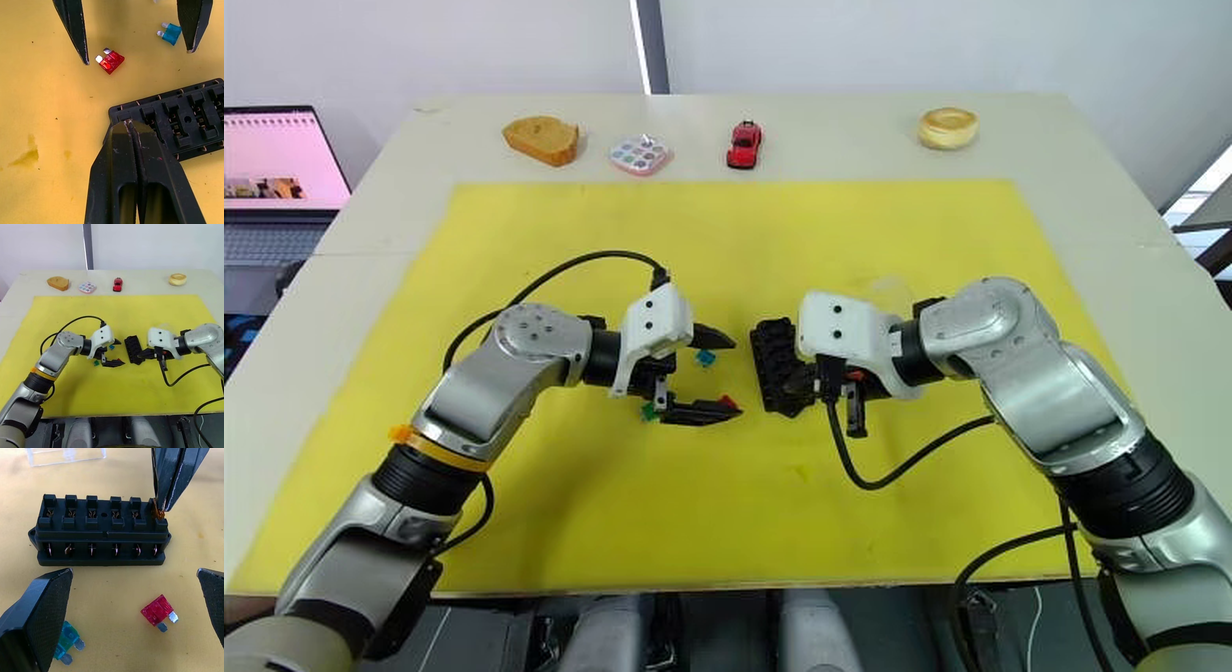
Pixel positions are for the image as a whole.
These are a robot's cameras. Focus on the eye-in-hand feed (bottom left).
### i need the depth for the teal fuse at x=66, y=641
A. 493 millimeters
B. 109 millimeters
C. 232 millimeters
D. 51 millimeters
B. 109 millimeters

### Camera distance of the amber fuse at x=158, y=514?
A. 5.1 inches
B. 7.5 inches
A. 5.1 inches

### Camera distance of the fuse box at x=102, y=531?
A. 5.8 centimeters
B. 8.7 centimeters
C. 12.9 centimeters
C. 12.9 centimeters

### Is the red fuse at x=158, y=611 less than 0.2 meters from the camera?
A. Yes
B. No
A. Yes

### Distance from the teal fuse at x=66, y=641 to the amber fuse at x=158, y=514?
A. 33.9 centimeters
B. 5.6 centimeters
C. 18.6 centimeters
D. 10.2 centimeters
D. 10.2 centimeters

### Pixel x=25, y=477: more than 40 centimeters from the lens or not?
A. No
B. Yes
A. No

